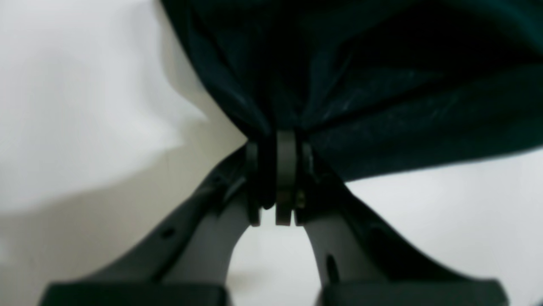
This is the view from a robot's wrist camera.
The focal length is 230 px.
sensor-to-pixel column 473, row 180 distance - 134 millimeters
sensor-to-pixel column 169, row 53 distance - 116 millimeters
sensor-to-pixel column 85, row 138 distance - 119 millimeters
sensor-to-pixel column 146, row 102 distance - 118 millimeters
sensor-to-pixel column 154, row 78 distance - 117 millimeters
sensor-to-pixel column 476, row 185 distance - 135 millimeters
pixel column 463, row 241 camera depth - 138 millimeters
